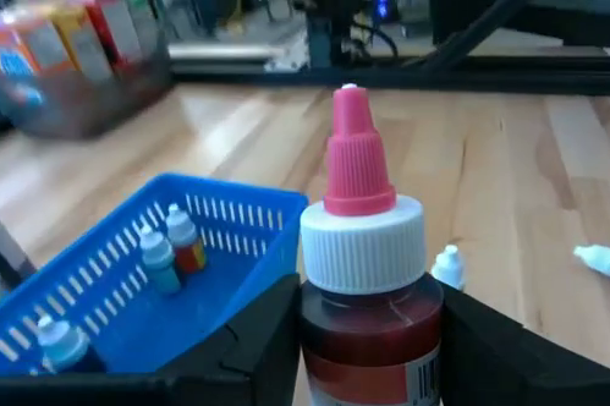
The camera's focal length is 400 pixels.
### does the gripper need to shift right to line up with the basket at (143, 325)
No.

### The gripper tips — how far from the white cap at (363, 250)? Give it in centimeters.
3.6 cm.

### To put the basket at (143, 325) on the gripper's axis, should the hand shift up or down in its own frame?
Down.

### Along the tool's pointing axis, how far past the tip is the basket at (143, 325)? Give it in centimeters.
10.8 cm.

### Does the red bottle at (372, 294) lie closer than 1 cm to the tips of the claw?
No.

